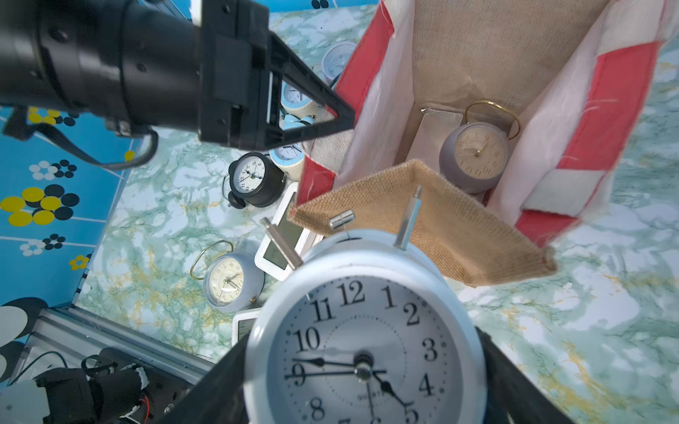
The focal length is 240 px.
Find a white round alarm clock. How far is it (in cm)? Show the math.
Pixel: (364, 349)
Edges: (253, 326), (473, 326)
Span in the image = 473 - 253 = 220 px
Physical span ≈ 7.4 cm
Distance = focal length * physical span / span in the image = 240 * 7.4 / 220 = 8.1 cm
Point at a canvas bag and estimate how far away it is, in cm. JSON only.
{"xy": [557, 59], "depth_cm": 23.1}
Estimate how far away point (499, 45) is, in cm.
24.2
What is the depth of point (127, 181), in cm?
53.6
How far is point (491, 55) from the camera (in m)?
0.258
